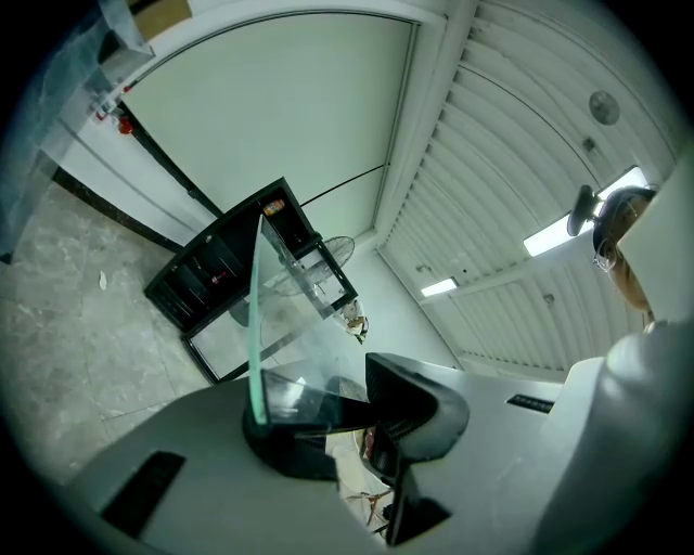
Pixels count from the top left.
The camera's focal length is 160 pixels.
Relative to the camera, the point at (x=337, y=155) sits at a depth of 146 cm.
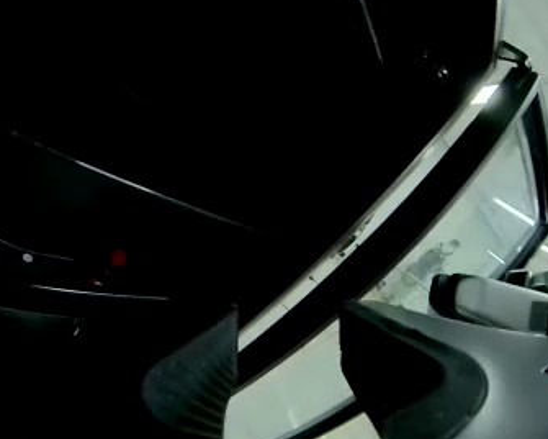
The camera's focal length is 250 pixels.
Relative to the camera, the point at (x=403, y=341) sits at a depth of 6 cm.
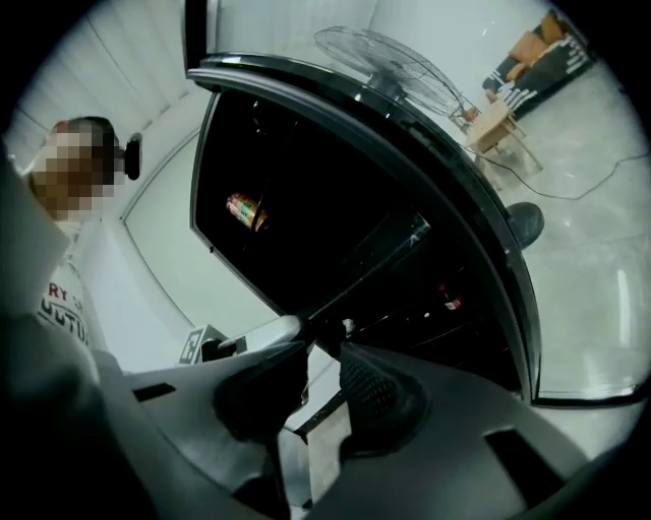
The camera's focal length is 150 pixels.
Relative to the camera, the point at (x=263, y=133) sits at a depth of 21 cm.
